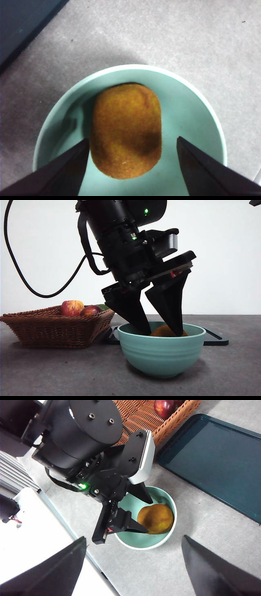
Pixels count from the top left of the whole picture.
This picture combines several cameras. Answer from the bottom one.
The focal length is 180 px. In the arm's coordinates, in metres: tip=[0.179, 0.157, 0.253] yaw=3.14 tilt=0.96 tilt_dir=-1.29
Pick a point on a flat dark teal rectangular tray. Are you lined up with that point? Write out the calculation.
Flat dark teal rectangular tray: pixel (216, 457)
Spot straight below the gripper: (182, 581)
Gap right in the picture ≈ 0.100 m
Gap up in the picture ≈ 0.230 m
Picture right, in the arm's axes = (cos(yaw), sin(yaw)) = (cos(3.14), sin(3.14)) = (-1.000, 0.002)
Picture up, in the arm's axes = (-sin(yaw), cos(yaw)) = (-0.002, -1.000)
Move = gap right · picture right + gap up · picture up = 0.100 · (-1.000, 0.002) + 0.230 · (-0.002, -1.000) = (-0.100, -0.230) m
Target = tip + move = (0.179, 0.157) + (-0.100, -0.230) = (0.079, -0.073) m
Length of the move = √((-0.100)² + (-0.230)²) = 0.251 m
Lined up (within 0.02 m)? 0.251 ≥ 0.02, so no
